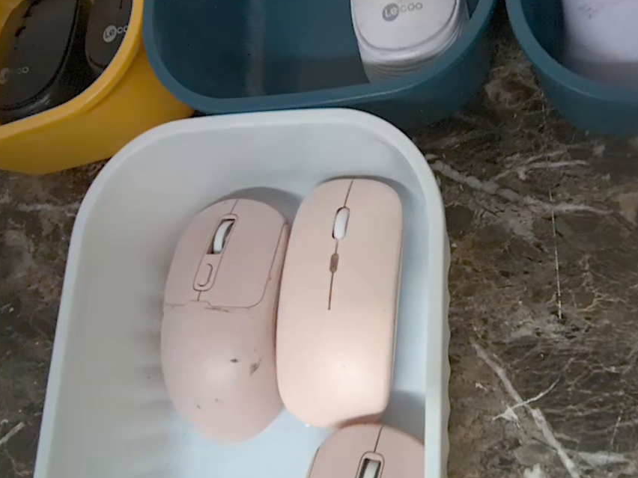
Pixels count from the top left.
Q: Give an estimate of the distance between the point at (341, 416) and the point at (177, 351). (in centimetres) Return JSON.
A: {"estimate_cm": 8.0}
Q: What depth would a depth sensor at the camera report for the point at (576, 313)? (in centimetres) Return JSON.
A: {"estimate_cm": 21.2}
Q: Camera-to-point at (271, 422) range? (in centimetres) Return JSON.
A: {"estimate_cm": 27.1}
Q: Tell me the distance between the point at (545, 261) and the point at (576, 313). (in centimetres) Return JSON.
A: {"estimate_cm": 2.7}
Q: Give me the depth of the point at (177, 351). (in centimetres) Return JSON.
A: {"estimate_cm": 25.8}
Q: Between the point at (552, 257) and the point at (281, 206), what's the distance? (in centimetres) Return JSON.
A: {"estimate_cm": 14.1}
Q: Who's closer to the camera, the point at (281, 206) or the point at (341, 416)? Return JSON.
A: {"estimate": "point at (341, 416)"}
Q: Determine whether the point at (545, 261) is located at a distance greater than 37 centimetres from the camera. Return JSON.
A: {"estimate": false}
